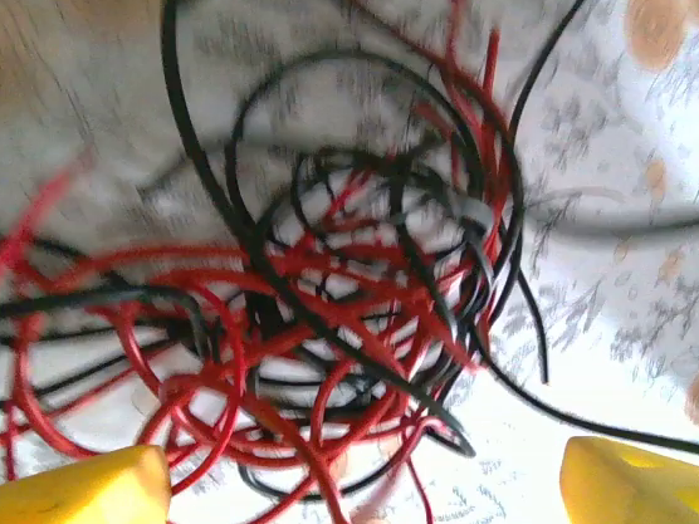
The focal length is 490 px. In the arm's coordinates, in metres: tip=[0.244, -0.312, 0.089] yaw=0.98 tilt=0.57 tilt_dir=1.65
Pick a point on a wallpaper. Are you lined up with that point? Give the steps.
Wallpaper: at (636, 127)
Where the gripper would land: (262, 372)
Gap right in the picture ≈ 0.175 m
Gap up in the picture ≈ 0.090 m
Picture right, in the arm's axes = (cos(yaw), sin(yaw)) = (cos(0.98), sin(0.98)) = (0.557, 0.830)
Picture up, in the arm's axes = (-sin(yaw), cos(yaw)) = (-0.830, 0.557)
Move = gap right × picture right + gap up × picture up = 0.175 × (0.557, 0.830) + 0.090 × (-0.830, 0.557) = (0.023, 0.195) m
Target = tip + move = (0.244, -0.312) + (0.023, 0.195) = (0.267, -0.117) m
Distance to move = √(0.023² + 0.195²) = 0.196 m
Lined up (within 0.02 m)? 0.196 ≥ 0.02, so no
